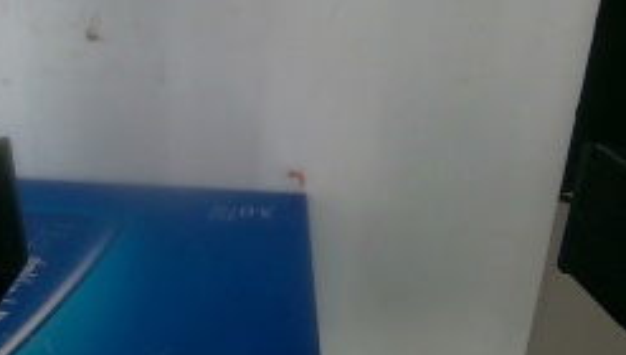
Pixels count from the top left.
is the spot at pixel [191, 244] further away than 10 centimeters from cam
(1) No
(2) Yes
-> 2
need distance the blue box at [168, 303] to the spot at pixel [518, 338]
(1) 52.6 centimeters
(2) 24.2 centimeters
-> 2
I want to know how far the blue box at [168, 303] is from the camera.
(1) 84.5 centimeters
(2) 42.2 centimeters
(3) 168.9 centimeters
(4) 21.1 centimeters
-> 4
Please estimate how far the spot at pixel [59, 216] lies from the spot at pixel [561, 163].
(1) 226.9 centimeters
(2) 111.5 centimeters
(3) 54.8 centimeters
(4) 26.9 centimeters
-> 4
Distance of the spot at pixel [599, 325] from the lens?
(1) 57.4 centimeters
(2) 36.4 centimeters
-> 2
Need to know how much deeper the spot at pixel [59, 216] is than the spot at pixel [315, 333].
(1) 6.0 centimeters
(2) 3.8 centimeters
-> 1
